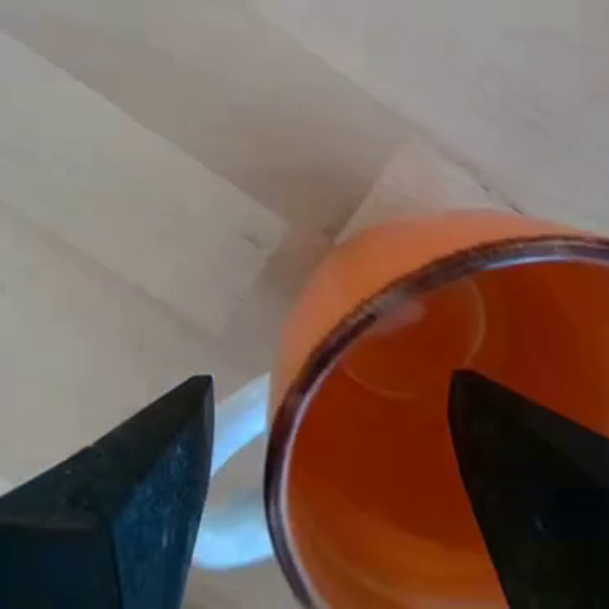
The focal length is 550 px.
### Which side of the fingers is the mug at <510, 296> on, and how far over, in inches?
2.3 inches right

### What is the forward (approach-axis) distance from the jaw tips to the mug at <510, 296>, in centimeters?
about 6.0 centimeters

